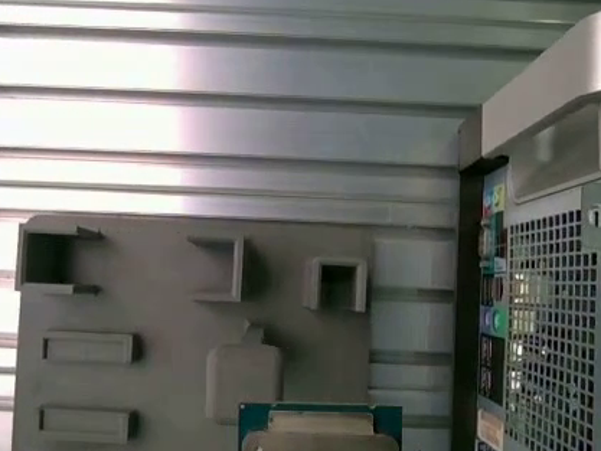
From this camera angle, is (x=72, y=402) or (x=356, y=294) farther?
(x=72, y=402)

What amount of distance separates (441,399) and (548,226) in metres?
0.144

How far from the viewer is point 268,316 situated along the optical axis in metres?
0.351

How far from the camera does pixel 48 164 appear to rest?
36.2cm

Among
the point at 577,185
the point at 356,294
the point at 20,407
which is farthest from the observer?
the point at 20,407

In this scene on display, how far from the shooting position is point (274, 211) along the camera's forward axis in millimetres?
363

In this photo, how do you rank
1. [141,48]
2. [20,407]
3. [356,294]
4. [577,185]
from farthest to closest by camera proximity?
1. [141,48]
2. [20,407]
3. [356,294]
4. [577,185]

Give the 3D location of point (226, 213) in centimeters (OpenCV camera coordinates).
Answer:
(-4.7, -0.7, 36.3)

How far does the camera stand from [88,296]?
34.8cm

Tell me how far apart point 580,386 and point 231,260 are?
0.670ft

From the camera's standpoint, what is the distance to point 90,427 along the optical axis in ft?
1.079

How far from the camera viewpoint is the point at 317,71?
0.373 metres

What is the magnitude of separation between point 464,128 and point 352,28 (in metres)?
0.099

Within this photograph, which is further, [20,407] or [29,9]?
[29,9]

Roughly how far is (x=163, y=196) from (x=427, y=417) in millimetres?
217

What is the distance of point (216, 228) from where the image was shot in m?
0.357

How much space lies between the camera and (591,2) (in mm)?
384

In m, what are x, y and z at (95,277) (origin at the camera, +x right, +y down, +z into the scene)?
(-0.127, 0.032, 0.350)

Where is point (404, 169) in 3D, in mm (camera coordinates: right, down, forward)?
(66, -35, 369)

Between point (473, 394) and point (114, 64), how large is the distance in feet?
0.998

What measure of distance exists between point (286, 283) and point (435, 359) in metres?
0.106

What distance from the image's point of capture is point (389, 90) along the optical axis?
0.373m
